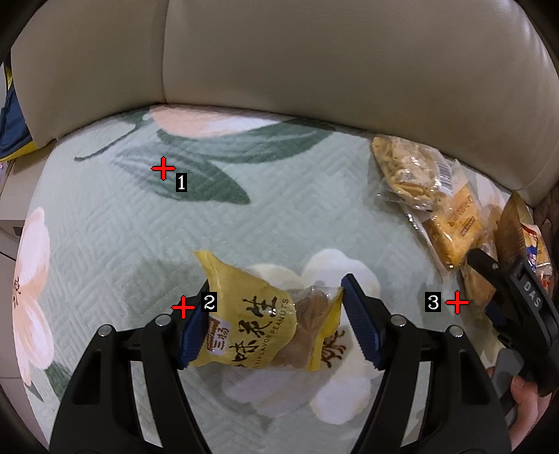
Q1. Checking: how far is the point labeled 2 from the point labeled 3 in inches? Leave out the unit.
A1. 10.1

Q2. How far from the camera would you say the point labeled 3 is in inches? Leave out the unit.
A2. 6.6

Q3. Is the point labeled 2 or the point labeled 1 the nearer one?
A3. point labeled 2

